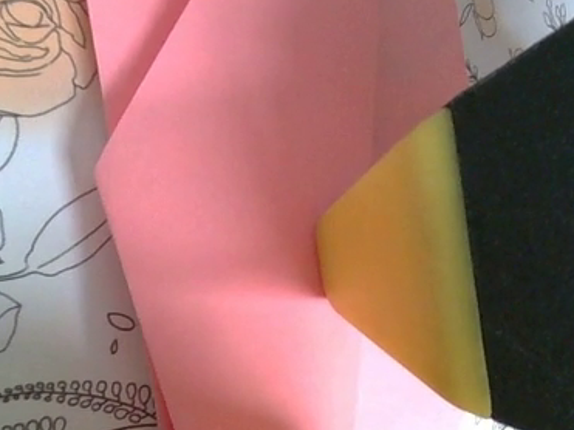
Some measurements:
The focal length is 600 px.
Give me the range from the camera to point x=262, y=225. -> 103 mm.
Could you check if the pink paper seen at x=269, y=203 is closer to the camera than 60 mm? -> No.
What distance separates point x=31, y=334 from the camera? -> 87 mm.
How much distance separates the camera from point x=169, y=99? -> 99 mm.
